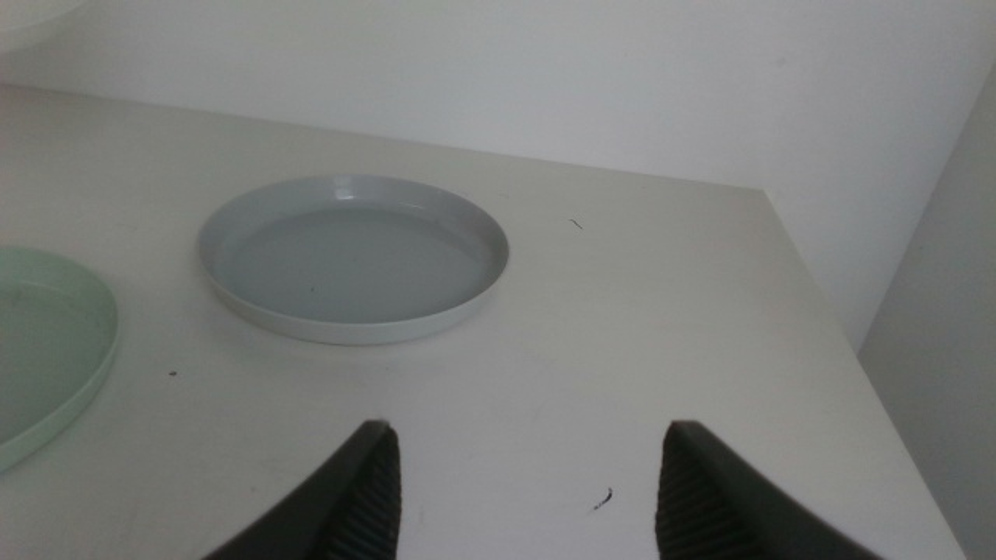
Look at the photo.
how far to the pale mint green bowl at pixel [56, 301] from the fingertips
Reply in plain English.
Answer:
Distance from the fingertips to the pale mint green bowl: 354 millimetres.
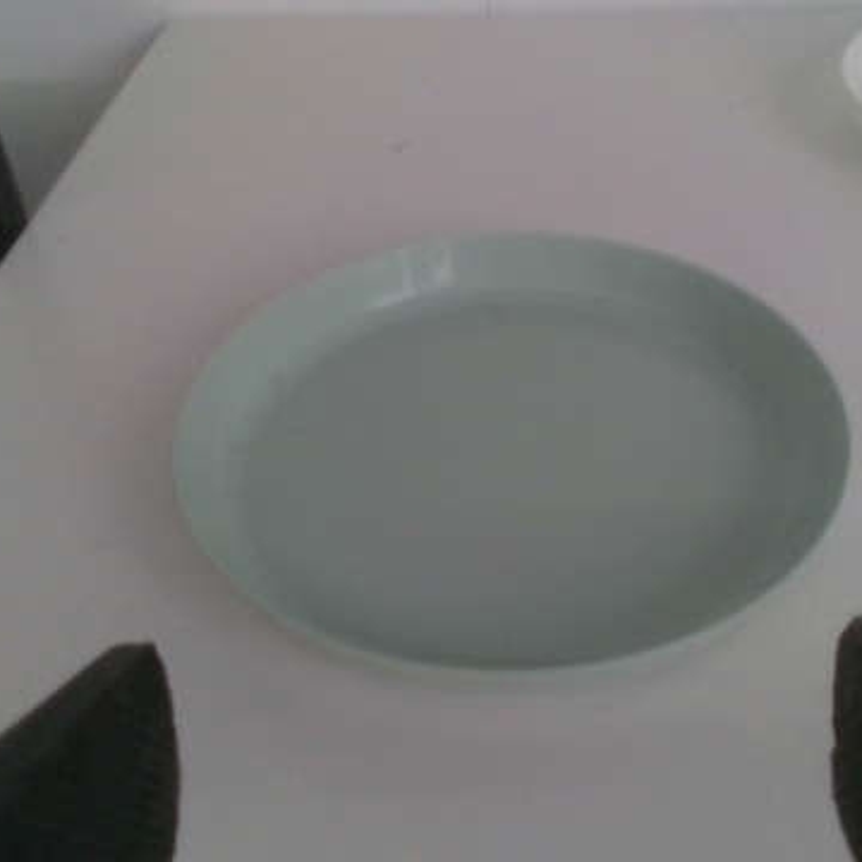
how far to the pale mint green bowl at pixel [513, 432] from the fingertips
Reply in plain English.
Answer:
Distance from the fingertips to the pale mint green bowl: 215 millimetres.
